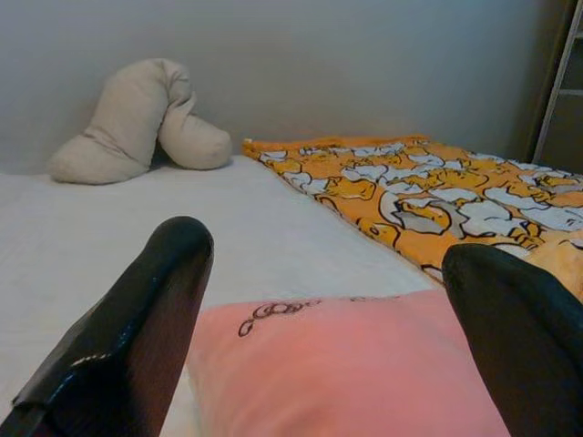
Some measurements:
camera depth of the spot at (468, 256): 9.5 centimeters.
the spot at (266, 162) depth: 108.5 centimeters.
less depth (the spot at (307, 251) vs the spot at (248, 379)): The spot at (248, 379).
